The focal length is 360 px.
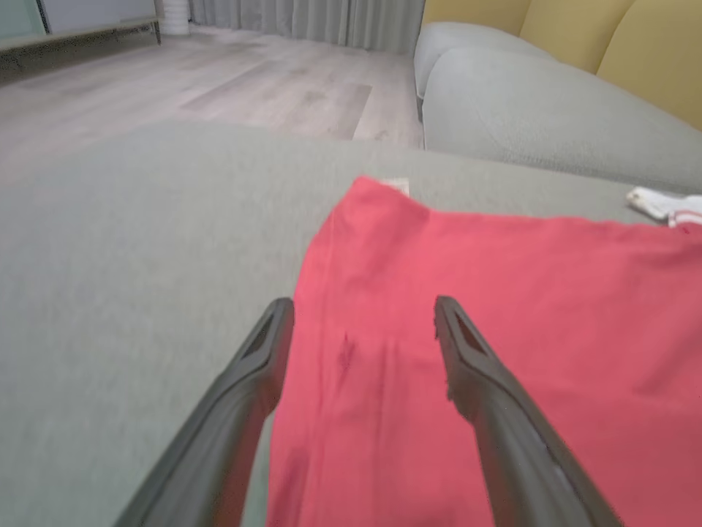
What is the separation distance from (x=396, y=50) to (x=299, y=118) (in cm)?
215.1

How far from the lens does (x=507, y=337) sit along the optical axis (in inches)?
6.49

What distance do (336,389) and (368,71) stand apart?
2.672 meters

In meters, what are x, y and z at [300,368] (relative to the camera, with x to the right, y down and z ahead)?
(-0.020, 0.042, 0.142)

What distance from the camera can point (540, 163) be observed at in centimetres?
52.8

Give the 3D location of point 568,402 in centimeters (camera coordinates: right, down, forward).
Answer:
(8.9, 5.7, 13.9)

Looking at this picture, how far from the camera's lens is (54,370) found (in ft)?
0.456

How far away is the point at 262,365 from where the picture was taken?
0.261 ft

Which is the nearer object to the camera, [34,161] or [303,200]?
[303,200]

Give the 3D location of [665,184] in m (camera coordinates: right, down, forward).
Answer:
(0.472, -0.119, 0.514)

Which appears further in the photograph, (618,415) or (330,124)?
(330,124)

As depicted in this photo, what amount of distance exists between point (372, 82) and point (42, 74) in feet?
5.458

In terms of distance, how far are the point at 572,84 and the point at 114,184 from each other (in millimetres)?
974

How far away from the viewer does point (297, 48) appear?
2.813m

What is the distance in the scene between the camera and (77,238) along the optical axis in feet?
0.665

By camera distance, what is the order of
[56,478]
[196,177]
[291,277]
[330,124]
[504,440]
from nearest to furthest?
[504,440], [56,478], [291,277], [196,177], [330,124]

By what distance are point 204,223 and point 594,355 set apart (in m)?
0.221

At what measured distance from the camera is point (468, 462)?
4.62 inches

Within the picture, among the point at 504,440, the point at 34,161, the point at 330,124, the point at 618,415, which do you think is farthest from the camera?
the point at 330,124

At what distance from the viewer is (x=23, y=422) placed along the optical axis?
123 millimetres

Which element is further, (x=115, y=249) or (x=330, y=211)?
(x=330, y=211)

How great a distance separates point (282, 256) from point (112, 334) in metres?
0.087

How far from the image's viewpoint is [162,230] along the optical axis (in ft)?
0.696
